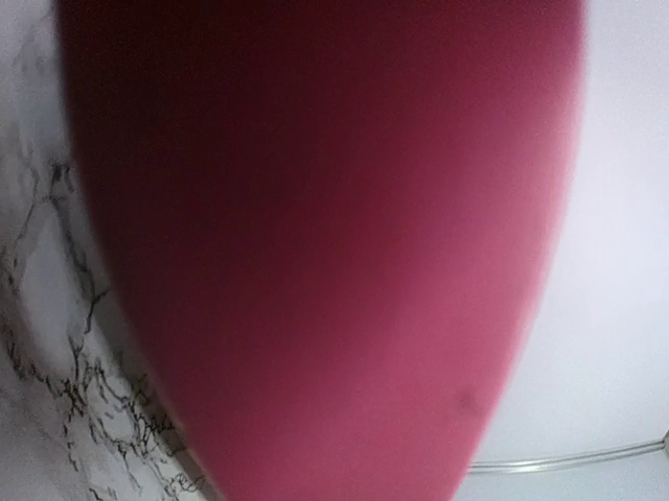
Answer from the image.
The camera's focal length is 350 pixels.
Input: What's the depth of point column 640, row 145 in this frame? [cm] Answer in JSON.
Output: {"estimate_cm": 46.5}
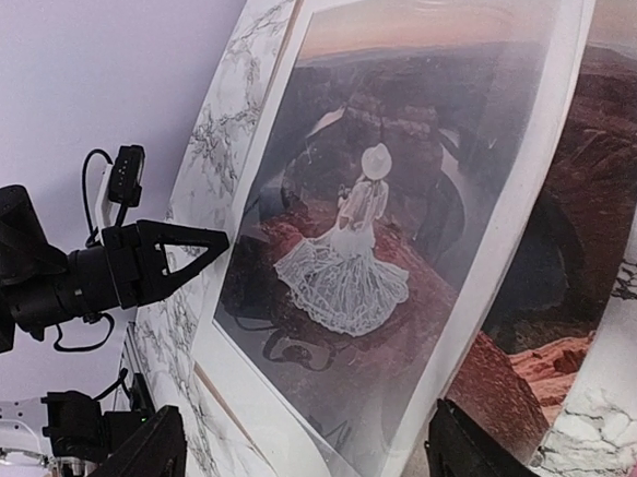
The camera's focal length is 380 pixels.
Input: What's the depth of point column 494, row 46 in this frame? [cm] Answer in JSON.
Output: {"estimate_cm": 17.0}
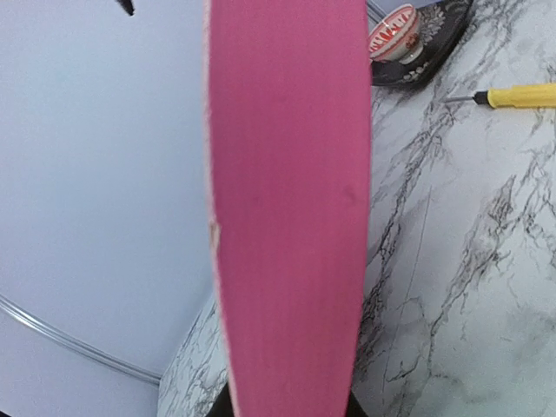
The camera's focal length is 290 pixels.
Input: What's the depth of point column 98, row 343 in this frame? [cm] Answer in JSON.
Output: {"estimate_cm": 69.3}
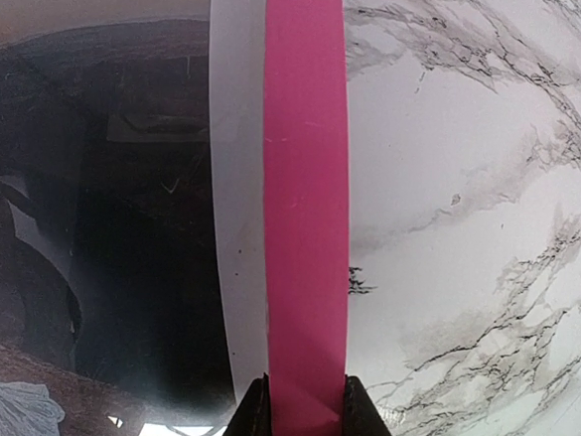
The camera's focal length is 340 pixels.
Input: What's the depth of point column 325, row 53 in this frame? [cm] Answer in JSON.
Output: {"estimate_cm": 7.3}
